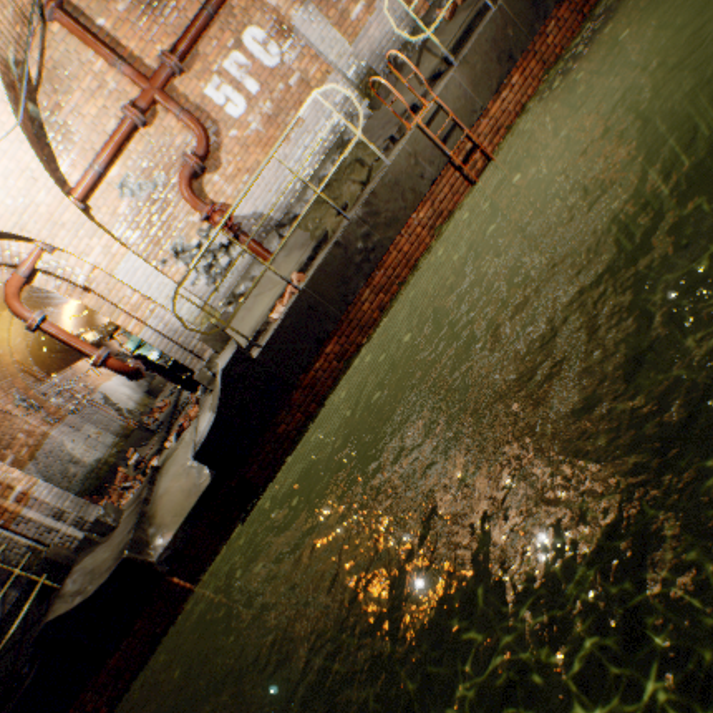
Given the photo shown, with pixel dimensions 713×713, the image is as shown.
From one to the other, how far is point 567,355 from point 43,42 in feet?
30.5

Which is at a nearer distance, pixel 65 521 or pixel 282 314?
pixel 282 314

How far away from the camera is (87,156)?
9282 millimetres

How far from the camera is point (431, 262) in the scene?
8411 mm

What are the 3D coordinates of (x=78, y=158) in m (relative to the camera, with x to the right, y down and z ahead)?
(-4.15, -2.95, 9.25)

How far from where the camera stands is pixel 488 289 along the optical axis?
869 cm

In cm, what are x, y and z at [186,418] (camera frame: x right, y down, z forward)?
(-372, 147, 1247)

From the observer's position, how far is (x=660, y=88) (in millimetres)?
9047

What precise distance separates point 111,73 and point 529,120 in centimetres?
644

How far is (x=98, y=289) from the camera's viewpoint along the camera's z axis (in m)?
9.39

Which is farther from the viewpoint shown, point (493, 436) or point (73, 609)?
point (493, 436)

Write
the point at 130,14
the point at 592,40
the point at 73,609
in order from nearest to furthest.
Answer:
1. the point at 73,609
2. the point at 592,40
3. the point at 130,14

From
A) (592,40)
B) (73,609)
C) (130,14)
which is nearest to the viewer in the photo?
(73,609)

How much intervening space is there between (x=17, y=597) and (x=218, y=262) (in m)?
6.72

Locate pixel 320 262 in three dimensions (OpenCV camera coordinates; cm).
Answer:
(-44, -129, 795)

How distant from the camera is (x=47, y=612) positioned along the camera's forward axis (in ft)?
27.1

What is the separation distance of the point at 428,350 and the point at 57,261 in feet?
19.5

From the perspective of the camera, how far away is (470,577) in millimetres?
8298

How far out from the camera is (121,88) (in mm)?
9304

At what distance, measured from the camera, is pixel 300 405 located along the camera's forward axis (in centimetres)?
816

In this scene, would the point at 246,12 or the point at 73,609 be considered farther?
the point at 246,12

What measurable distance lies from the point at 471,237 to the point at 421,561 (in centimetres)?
550

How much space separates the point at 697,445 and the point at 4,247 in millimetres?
10563
